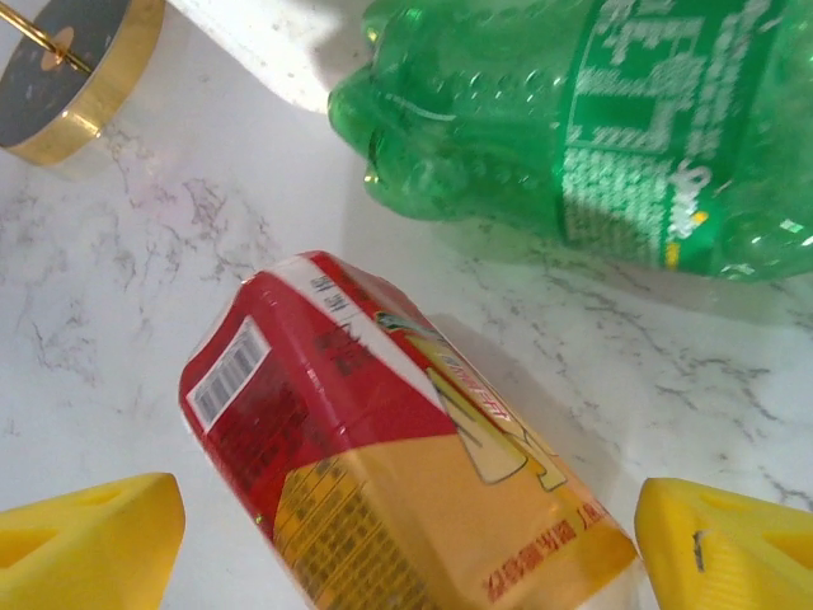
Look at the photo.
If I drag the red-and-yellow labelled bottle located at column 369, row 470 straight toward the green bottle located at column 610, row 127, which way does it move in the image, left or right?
Right
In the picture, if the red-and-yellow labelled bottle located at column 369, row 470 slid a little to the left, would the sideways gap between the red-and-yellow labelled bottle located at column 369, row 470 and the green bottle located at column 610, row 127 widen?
Yes
